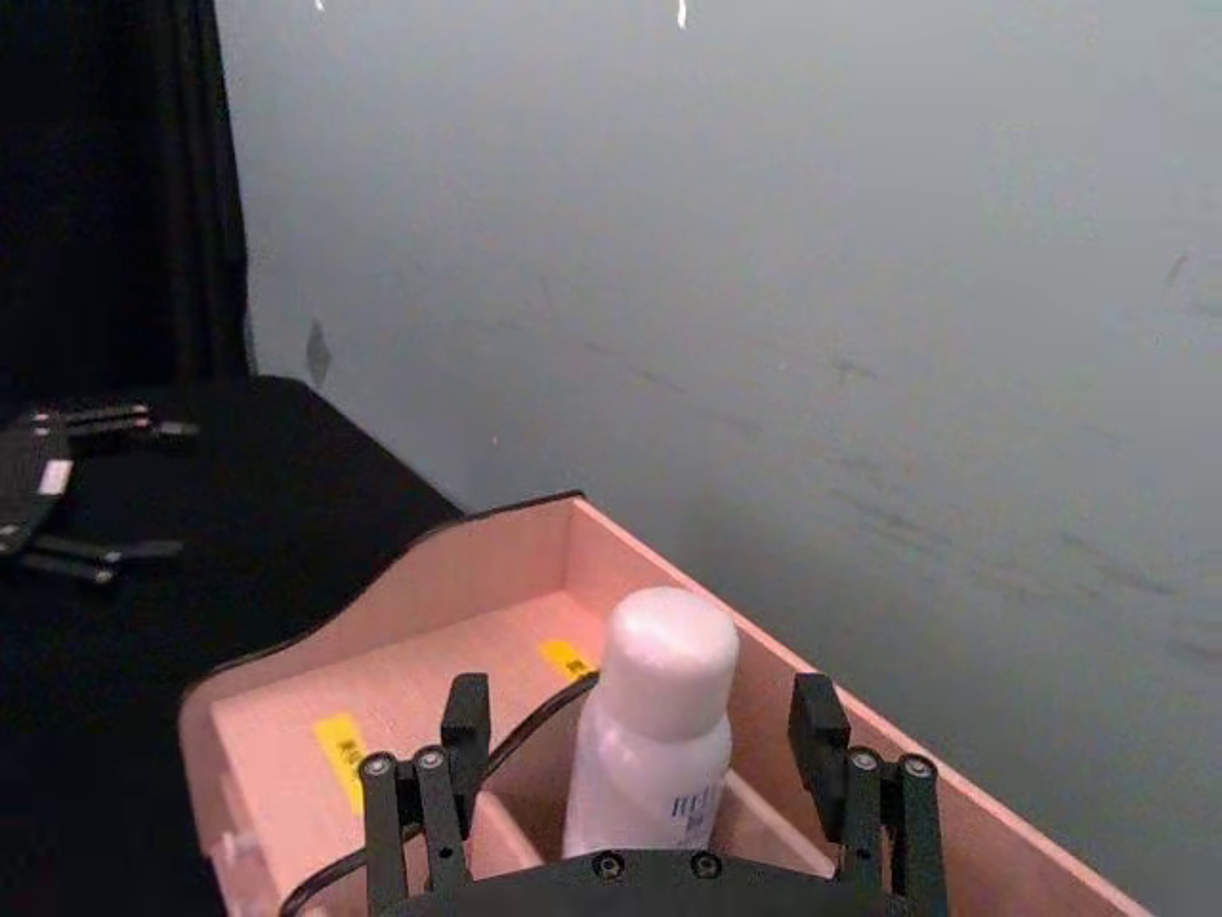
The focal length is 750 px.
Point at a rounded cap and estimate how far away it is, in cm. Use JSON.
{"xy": [673, 644], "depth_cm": 19.0}
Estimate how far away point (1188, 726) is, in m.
0.265
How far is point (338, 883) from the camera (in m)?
0.223
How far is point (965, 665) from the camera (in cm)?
32.4
